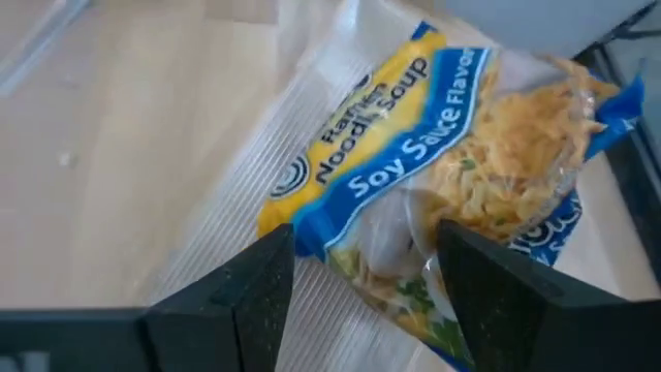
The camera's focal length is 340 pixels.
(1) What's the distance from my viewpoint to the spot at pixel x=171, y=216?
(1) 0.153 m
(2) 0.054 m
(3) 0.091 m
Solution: 1
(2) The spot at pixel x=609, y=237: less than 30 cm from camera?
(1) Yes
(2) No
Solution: 1
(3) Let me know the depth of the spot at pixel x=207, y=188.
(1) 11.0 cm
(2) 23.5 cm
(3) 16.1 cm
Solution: 3
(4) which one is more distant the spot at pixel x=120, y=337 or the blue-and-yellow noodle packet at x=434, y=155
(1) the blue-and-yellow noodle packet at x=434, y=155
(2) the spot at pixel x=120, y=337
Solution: 1
